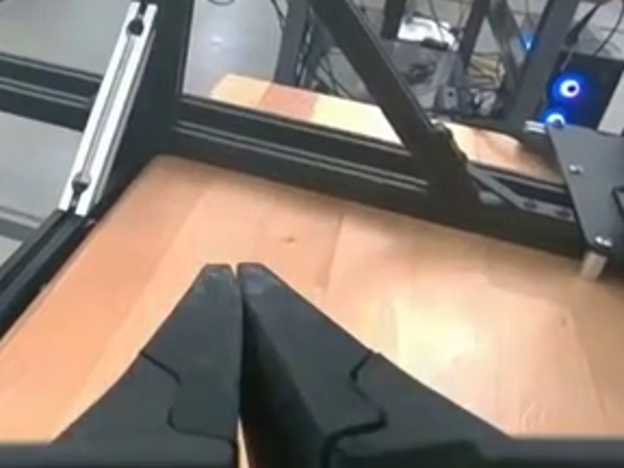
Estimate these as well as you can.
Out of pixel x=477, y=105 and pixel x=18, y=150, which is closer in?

pixel x=18, y=150

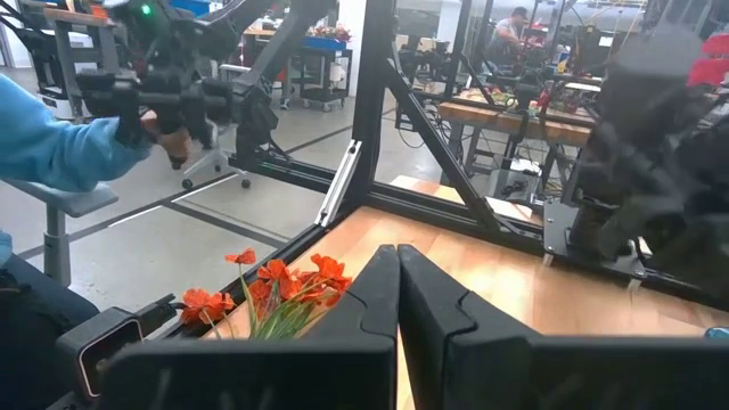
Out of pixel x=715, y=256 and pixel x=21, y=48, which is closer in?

pixel x=715, y=256

